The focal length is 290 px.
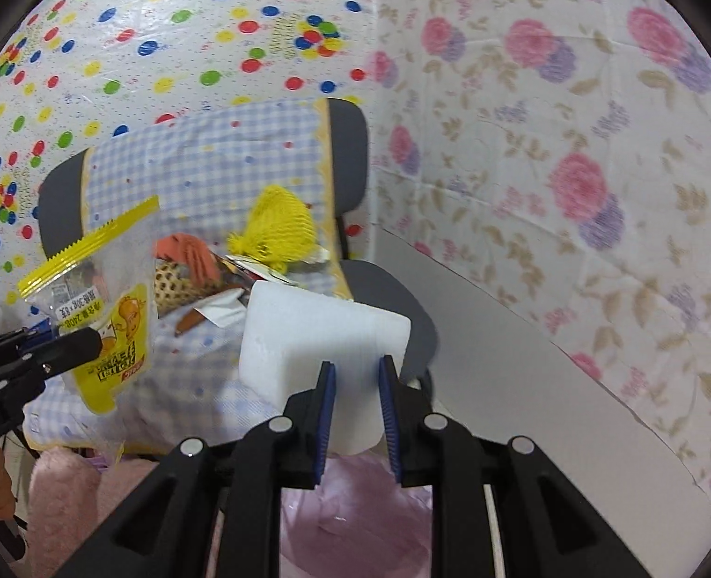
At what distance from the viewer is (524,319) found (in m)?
0.49

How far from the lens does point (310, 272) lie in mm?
543

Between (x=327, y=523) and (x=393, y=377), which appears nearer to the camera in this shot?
(x=393, y=377)

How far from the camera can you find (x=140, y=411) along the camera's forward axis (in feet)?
0.82

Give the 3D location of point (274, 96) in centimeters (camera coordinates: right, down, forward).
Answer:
(-21.0, -50.5, 60.9)

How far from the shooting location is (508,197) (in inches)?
18.35

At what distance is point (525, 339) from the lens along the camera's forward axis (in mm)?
494

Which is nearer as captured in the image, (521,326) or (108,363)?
(108,363)

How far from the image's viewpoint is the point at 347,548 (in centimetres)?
39.6

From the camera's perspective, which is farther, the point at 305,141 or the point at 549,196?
the point at 305,141

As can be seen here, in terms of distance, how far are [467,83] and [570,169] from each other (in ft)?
0.93

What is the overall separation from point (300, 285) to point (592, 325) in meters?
0.51

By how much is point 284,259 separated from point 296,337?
14.87 inches

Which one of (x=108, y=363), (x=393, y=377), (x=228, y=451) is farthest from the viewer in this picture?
(x=108, y=363)

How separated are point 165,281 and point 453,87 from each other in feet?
2.19

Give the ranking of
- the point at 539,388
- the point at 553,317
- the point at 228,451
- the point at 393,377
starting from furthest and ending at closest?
1. the point at 539,388
2. the point at 553,317
3. the point at 393,377
4. the point at 228,451

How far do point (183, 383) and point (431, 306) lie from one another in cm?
63.4

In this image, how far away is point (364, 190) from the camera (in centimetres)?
58.1

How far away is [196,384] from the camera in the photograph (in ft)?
0.94

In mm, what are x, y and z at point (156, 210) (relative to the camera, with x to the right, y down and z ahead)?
(-118, -48, 138)

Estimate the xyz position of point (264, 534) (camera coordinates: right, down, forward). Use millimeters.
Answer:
(-18, 48, 40)

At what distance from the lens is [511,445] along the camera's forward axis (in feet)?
0.21

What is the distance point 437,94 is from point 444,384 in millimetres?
764
